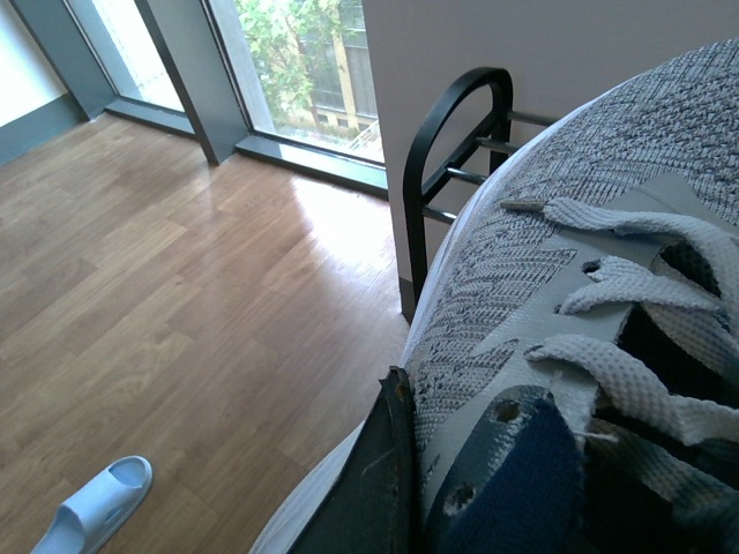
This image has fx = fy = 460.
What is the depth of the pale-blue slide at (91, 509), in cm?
82.8
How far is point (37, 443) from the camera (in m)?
0.98
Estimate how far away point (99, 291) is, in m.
1.31
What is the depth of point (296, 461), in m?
0.88
